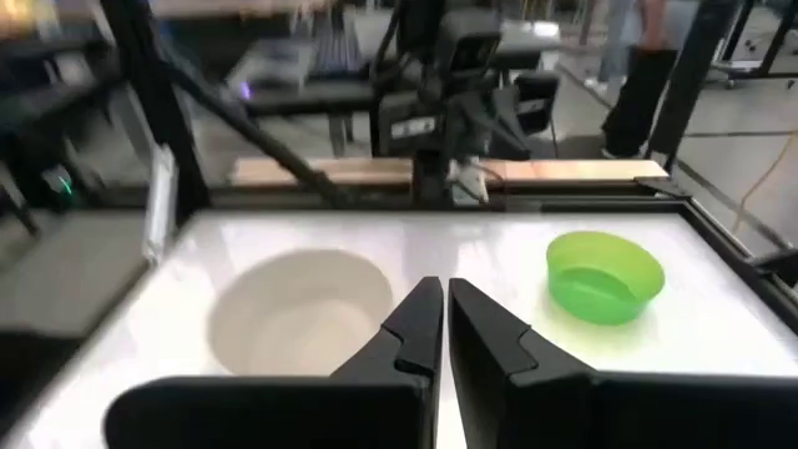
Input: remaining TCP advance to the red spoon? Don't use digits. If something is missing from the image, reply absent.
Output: absent
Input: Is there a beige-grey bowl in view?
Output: Yes.
